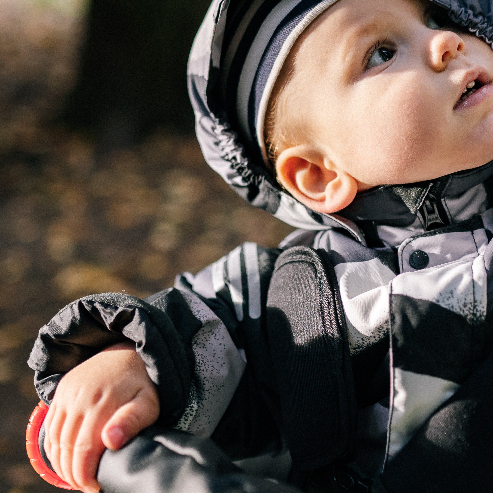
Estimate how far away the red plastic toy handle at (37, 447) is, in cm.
132.0
